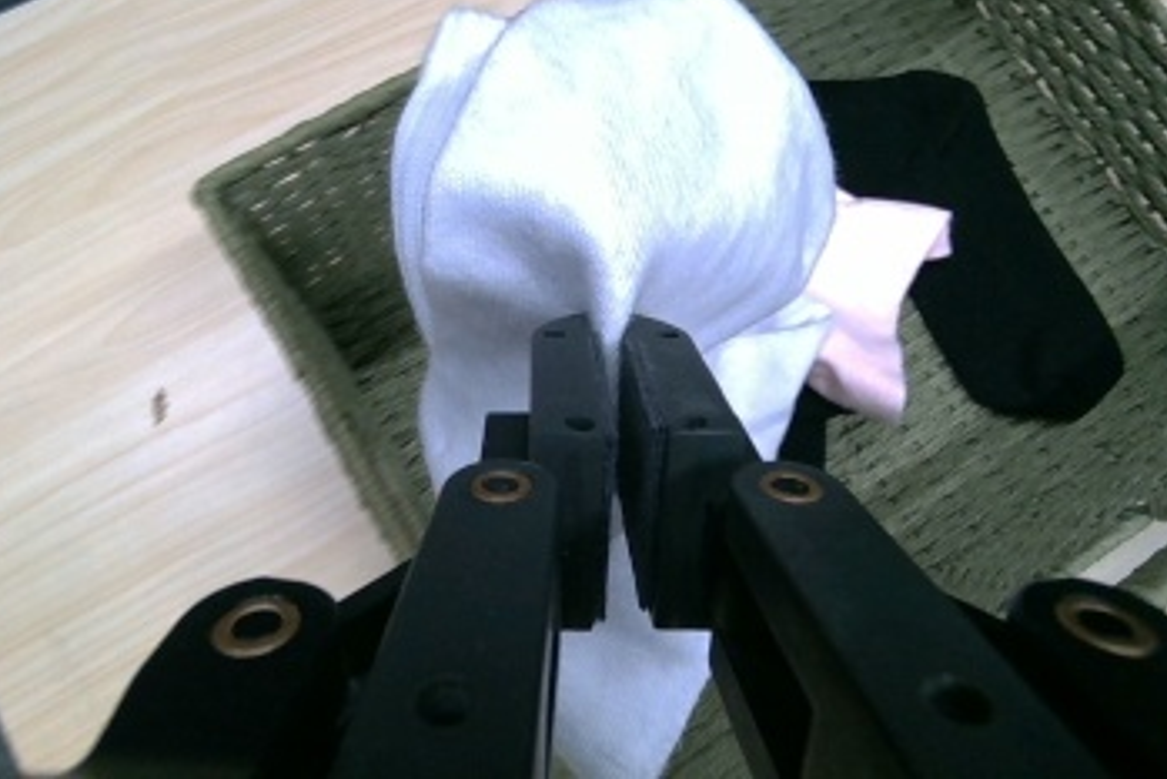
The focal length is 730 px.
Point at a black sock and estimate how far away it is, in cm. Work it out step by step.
Location: (981, 242)
Edge pixels: (877, 77), (1067, 419)
Apparent size = √((1067 − 877)² + (419 − 77)²) = 391 px
Real size ≈ 18.7 cm
Distance = focal length × real size ÷ apparent size = 730 × 18.7 ÷ 391 = 34.9 cm
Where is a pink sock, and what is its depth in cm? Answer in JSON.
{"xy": [871, 292], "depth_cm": 32.5}
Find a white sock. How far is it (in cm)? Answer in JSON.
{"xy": [616, 192], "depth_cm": 11.3}
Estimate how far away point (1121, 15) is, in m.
0.321
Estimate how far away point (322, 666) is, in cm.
5.9
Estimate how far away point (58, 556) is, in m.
0.307
